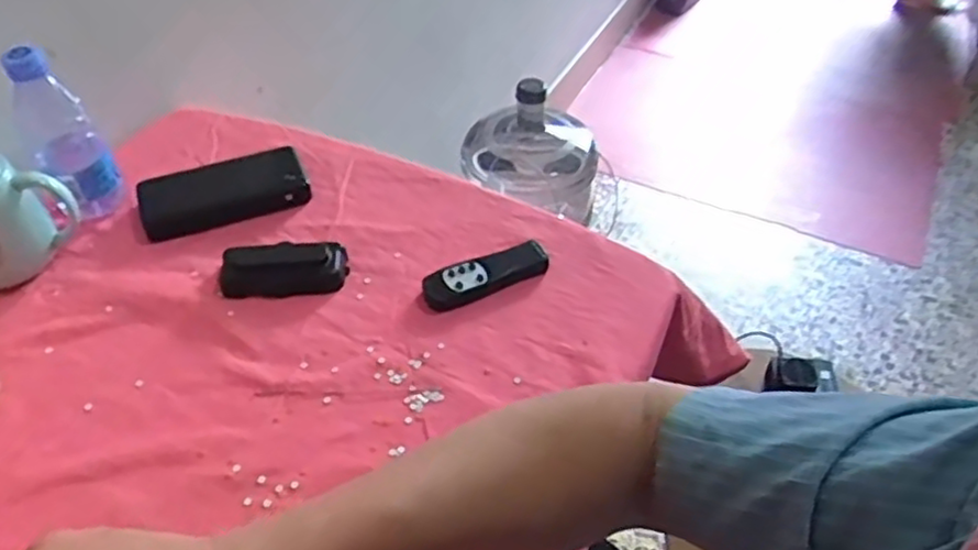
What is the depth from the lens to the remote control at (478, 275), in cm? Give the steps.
Edge pixels: (422, 298), (547, 254)
Physical size parallel to the image plane ≈ 11.6 cm
Apparent size = sqrt((547 - 422)^2 + (298 - 254)^2) = 133 px
Focal length ≈ 750 px
Distance from the camera = focal length * physical size / apparent size = 750 * 11.6 / 133 = 65.4 cm
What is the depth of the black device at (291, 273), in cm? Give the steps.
Edge pixels: (220, 269), (348, 269)
Physical size parallel to the image plane ≈ 11.3 cm
Apparent size = 348 - 220 = 128 px
Distance from the camera = focal length * physical size / apparent size = 750 * 11.3 / 128 = 66.2 cm
